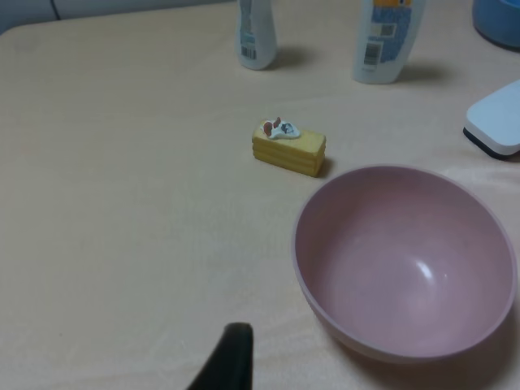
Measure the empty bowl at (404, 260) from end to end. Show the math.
True size ~ 15.3 cm
Edges: (360, 168), (447, 356)
Size in the image = sqrt((447 - 360)**2 + (356 - 168)**2) = 207 px
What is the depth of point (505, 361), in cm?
37.1
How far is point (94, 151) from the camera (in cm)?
51.4
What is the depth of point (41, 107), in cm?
55.7
